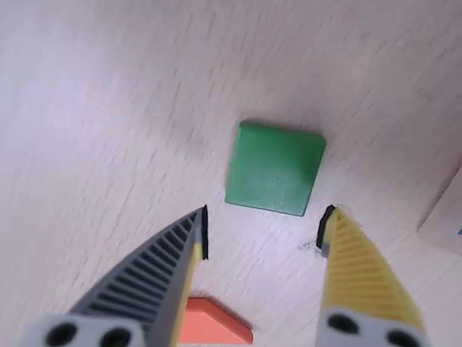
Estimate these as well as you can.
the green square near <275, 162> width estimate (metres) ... 0.036
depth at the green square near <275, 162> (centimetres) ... 13.6
